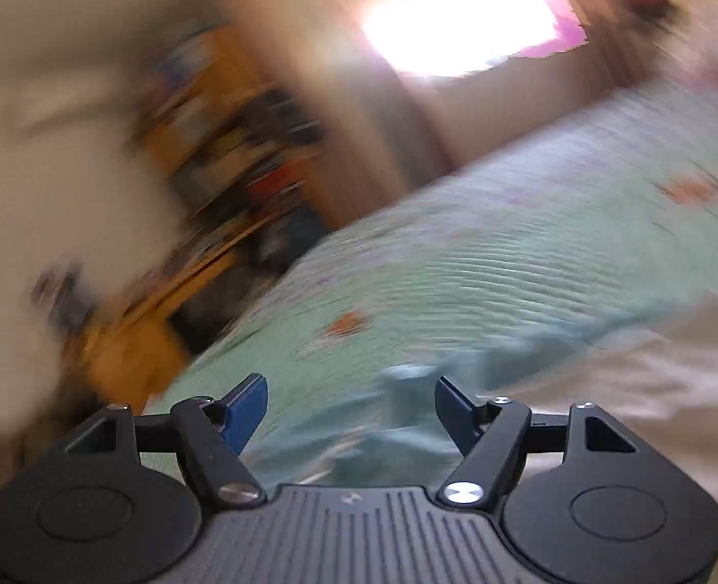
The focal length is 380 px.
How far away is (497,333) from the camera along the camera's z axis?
38.0 cm

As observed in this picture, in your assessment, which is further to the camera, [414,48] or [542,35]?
[414,48]

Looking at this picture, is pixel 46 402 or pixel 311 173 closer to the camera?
pixel 46 402

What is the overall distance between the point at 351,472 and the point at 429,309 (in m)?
0.276

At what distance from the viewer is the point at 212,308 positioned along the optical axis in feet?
6.567

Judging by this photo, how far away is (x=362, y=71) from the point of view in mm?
1921

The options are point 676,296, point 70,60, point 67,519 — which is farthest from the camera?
point 70,60

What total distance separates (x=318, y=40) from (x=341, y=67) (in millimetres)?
230

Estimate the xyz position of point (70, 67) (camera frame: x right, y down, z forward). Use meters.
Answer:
(-1.933, -1.512, 1.695)

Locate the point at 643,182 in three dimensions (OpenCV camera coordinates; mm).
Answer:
(442, -168, 456)

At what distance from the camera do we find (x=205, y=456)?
6.7 cm

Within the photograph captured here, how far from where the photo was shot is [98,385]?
46.34 inches

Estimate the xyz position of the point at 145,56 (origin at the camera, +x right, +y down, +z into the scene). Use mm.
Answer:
(-1657, -1837, 2241)

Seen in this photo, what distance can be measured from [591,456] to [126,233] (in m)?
2.455

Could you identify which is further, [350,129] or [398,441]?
[350,129]

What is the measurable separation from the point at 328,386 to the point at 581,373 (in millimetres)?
313

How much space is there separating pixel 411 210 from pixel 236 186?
145.3 centimetres

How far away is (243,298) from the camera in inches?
86.65

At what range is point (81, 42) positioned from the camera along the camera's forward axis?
1.593 meters

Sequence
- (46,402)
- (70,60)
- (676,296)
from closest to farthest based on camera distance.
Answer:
(676,296) < (46,402) < (70,60)

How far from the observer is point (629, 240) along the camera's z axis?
0.363 metres

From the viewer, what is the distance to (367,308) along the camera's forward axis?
64.7cm

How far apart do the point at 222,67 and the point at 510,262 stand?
2072mm
